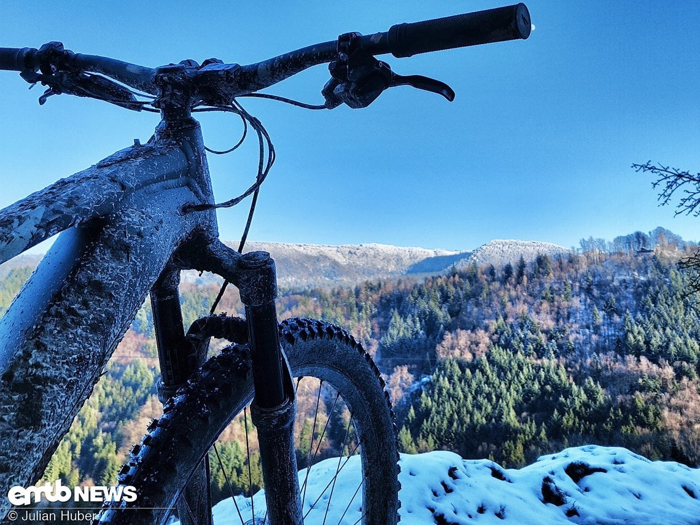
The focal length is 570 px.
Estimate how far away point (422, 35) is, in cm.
60.0
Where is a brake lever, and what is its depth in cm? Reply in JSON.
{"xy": [369, 78], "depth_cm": 64.7}
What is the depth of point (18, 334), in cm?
53.8
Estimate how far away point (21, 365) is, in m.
0.53
